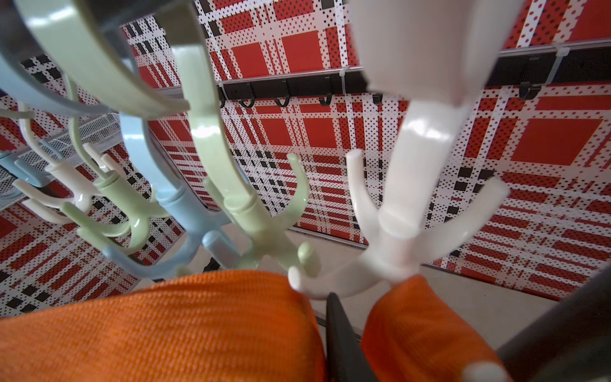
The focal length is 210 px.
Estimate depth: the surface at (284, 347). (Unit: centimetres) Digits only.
6.8
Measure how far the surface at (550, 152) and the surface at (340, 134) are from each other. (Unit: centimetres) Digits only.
31.9
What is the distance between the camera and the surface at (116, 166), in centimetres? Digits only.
15.4
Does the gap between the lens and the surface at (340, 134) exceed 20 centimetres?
Yes
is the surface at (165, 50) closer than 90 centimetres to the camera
Yes
